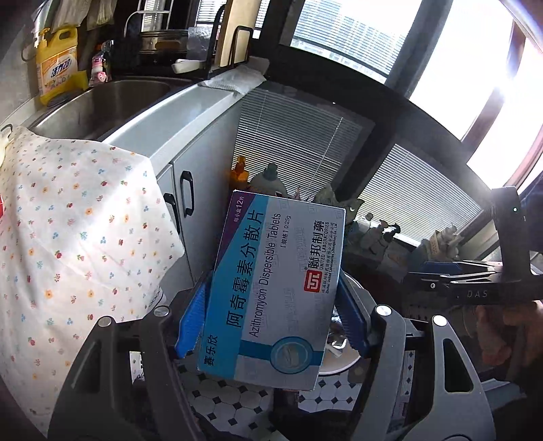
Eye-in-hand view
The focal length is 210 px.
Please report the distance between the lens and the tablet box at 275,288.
The z-distance from the camera to the tablet box at 275,288 is 10.0 centimeters.
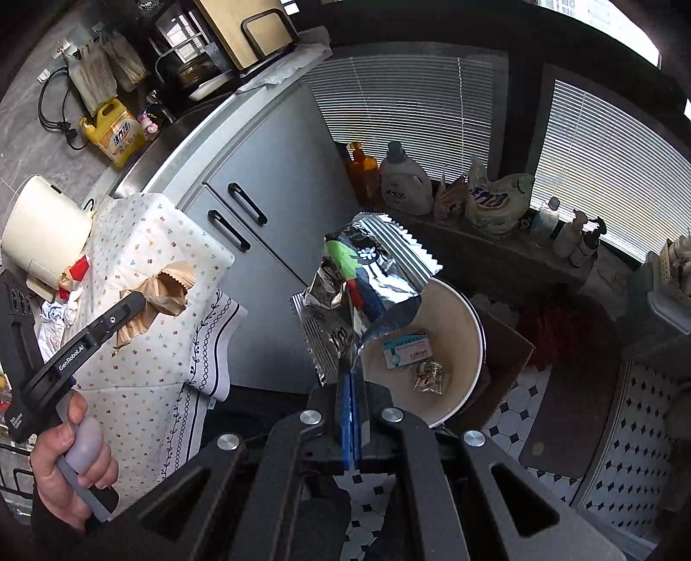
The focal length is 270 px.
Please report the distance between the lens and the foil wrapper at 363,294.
The z-distance from the camera to the foil wrapper at 363,294 is 10.0 centimeters.
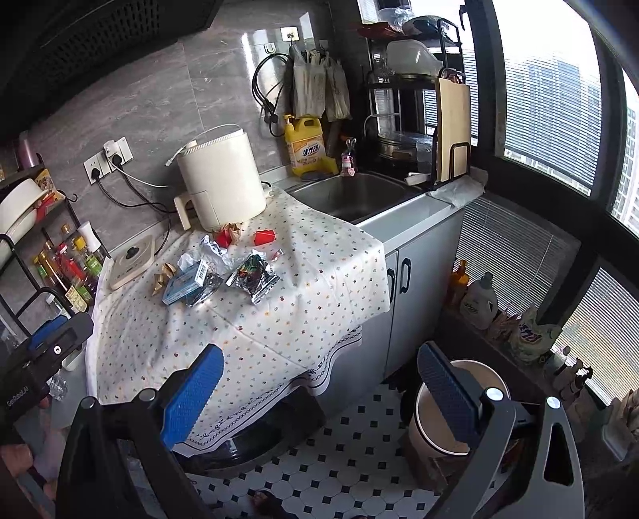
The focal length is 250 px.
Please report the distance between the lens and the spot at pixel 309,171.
The z-distance from the camera to the spot at pixel 309,171 is 87.2 centimeters.
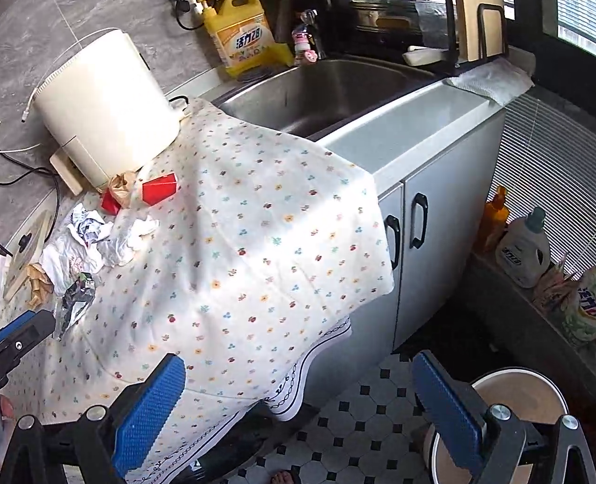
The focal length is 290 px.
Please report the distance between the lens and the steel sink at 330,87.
The z-distance from the camera to the steel sink at 330,87 is 58.7 centimeters.
